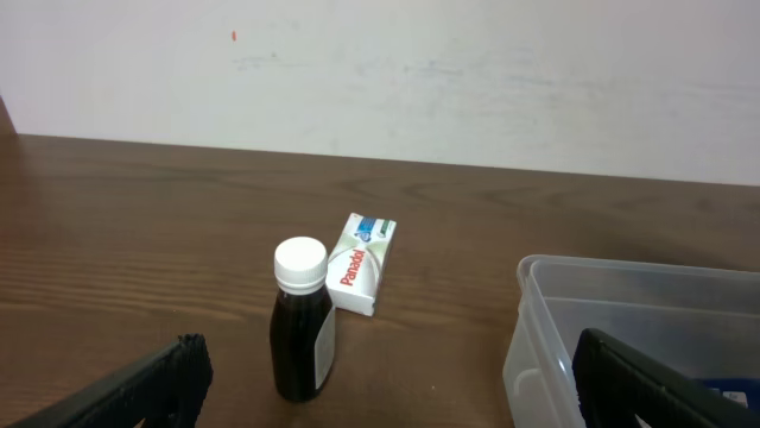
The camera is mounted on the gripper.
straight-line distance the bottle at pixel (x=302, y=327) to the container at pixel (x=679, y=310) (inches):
10.1
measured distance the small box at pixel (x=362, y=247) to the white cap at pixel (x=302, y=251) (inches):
5.9
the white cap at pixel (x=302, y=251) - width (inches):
1.1
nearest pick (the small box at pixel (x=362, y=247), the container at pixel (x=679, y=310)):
container
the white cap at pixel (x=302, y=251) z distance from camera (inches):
8.7
